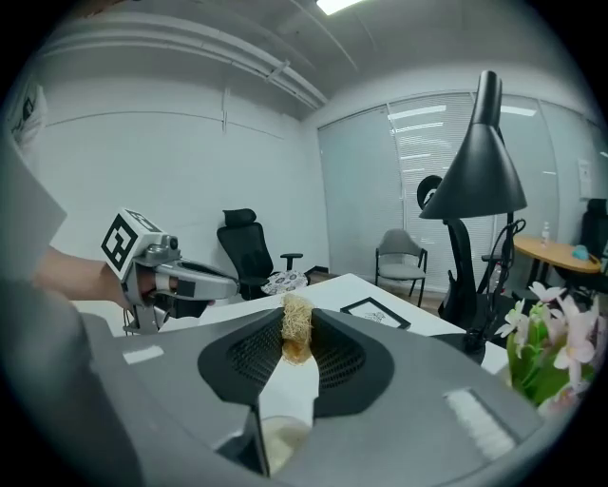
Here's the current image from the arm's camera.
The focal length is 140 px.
**I'd like to know which is nearer the camera: the point at [272, 150] or the scrubber @ [295, 328].**
the scrubber @ [295, 328]

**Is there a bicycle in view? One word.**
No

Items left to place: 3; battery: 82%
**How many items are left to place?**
There are 3 items left to place.

**Looking at this photo, what's the depth of the point at [216, 180]? Spell it out.**
one hundred nineteen centimetres

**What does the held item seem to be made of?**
It seems to be made of coarse, tan fibres.

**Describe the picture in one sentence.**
A gripper holds a tan, fibrous item over a white table with a black lamp and pink flowers, while another gripper device and office chairs are visible beyond.

**The point at [410, 319] is how far from the scrubber @ [295, 328]? Spell it out.**
thirty-six centimetres

